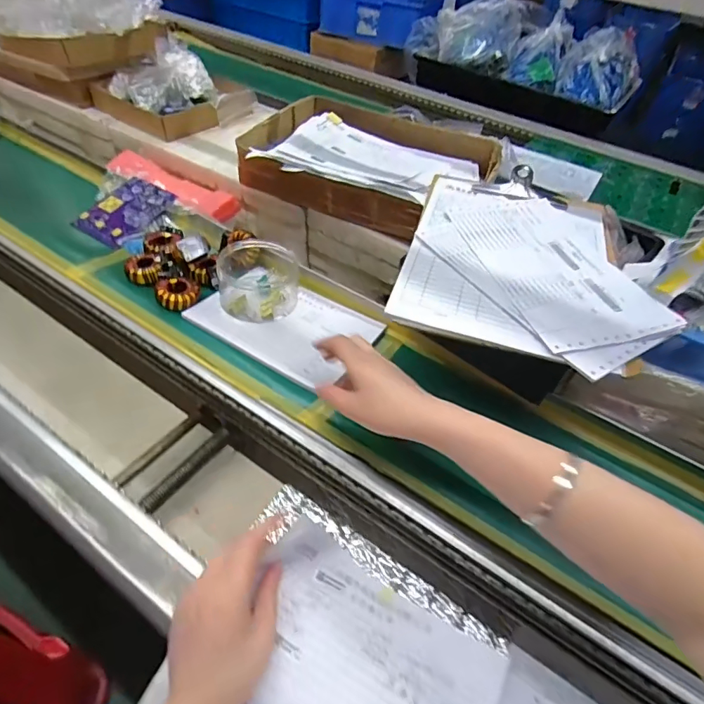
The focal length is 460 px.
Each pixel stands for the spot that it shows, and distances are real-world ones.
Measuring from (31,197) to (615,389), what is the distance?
43.65 inches

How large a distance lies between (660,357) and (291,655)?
48.4 cm

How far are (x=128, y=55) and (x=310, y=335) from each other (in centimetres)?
73.0

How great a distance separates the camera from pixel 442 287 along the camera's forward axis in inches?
17.87

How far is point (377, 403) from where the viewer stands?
1.242ft

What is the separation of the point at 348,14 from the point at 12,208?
4.598ft

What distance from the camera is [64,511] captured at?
0.384 m

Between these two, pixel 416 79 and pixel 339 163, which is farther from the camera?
pixel 416 79

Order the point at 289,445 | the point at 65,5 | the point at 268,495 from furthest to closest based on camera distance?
the point at 65,5, the point at 268,495, the point at 289,445

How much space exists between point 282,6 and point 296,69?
0.733 m

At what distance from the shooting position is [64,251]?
1.018m

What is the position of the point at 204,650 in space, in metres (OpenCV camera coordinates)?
(-0.091, 0.186, 0.291)

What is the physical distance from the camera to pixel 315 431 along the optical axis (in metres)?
0.463

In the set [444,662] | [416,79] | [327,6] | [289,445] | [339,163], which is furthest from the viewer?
[327,6]

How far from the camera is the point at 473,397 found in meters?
0.537

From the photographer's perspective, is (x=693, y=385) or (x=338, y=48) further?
(x=338, y=48)

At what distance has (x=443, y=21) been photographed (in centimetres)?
124.1

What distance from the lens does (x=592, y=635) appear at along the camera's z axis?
36.5 cm

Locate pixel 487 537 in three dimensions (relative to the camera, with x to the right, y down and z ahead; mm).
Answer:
(117, 160, 400)

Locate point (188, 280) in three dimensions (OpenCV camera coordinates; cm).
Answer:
(-20.3, -8.9, 57.6)

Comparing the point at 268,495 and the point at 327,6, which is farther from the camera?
the point at 327,6

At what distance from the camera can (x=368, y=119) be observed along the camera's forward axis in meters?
0.805

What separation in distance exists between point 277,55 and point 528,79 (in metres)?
0.755
